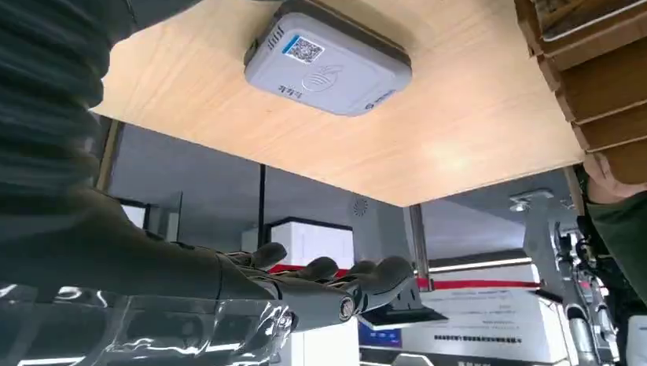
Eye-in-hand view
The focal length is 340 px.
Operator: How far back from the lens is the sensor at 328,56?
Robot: 25.4cm
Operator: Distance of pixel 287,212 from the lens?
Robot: 360.5cm
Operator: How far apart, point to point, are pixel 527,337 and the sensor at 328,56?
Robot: 780.2cm
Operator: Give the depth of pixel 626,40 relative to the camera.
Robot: 16.9cm
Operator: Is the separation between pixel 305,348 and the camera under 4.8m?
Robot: Yep
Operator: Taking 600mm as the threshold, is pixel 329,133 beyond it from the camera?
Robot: Nope
